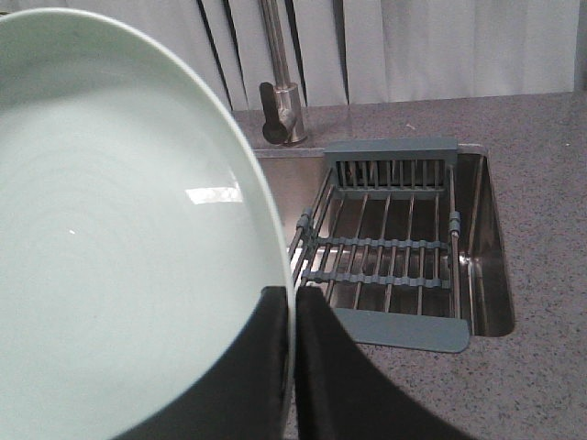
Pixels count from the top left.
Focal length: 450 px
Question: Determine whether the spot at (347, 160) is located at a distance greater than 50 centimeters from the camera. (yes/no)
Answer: Yes.

